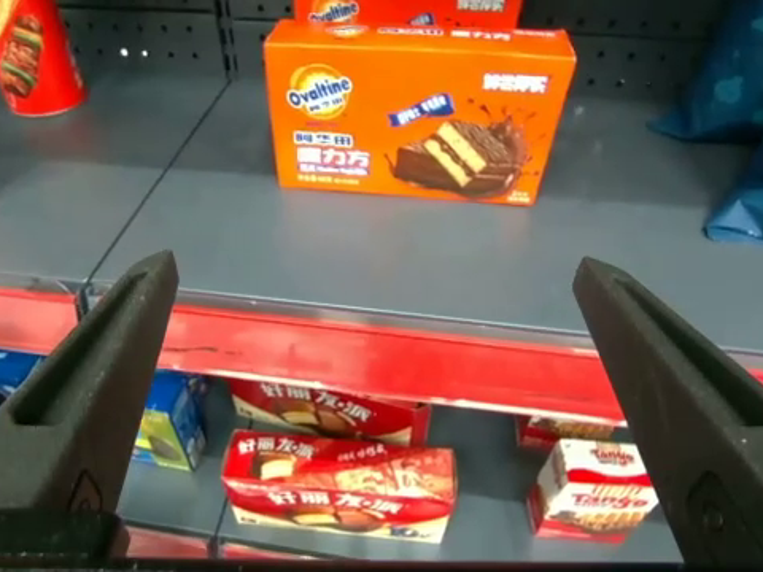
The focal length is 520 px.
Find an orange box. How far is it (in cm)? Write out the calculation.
Pixel: (417, 108)
Edges: (270, 107), (559, 118)
Apparent span = √((559 - 270)² + (118 - 107)²) = 289 px
Physical span ≈ 18.6 cm
Depth = focal length · physical span / apparent span = 520 · 18.6 / 289 = 33.5 cm
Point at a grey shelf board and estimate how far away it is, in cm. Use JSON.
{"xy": [388, 256], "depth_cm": 32.8}
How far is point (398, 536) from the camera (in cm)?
55.3
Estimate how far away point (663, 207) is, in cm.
37.0
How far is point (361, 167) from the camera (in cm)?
36.5
